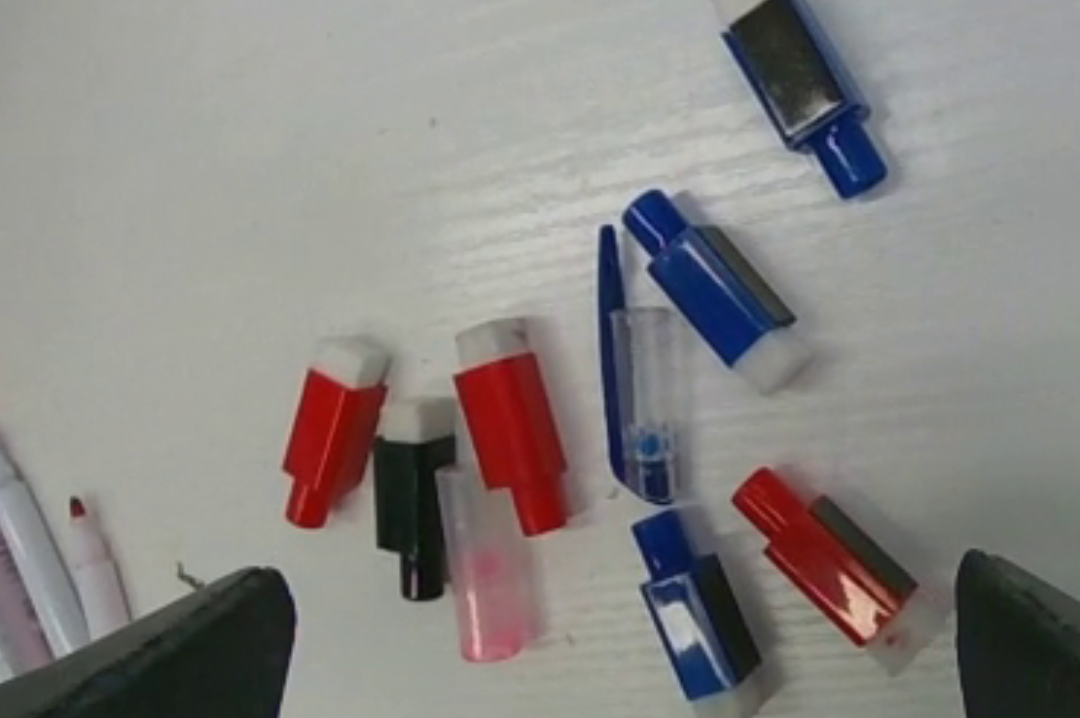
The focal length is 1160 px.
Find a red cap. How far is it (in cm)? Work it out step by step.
Pixel: (340, 407)
Edge pixels: (307, 526), (358, 340)
Span in the image = √((358 − 307)² + (526 − 340)²) = 193 px
Real span ≈ 4.1 cm
Distance = focal length × real span / span in the image = 1160 × 4.1 / 193 = 24.6 cm
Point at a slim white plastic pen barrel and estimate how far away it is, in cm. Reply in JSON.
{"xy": [27, 535], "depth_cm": 28.4}
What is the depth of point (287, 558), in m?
0.256
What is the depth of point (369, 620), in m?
0.250
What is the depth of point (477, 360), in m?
0.214
